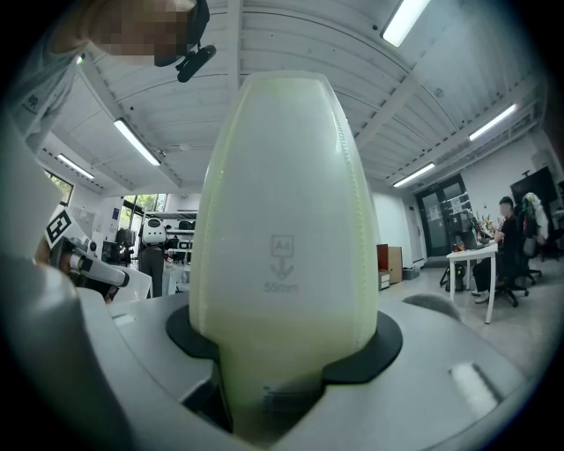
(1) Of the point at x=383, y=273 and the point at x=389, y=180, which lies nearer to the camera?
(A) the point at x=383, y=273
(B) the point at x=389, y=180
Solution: A
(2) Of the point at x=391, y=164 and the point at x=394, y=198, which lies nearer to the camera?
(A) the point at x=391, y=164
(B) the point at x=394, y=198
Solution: A
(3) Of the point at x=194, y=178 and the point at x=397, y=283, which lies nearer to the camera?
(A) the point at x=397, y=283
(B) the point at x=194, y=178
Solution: A
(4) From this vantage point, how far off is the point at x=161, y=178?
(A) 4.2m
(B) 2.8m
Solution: B
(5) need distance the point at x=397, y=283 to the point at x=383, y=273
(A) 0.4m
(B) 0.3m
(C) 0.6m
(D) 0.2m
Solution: C
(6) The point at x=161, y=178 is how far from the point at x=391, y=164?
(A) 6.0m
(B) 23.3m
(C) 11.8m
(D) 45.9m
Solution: A
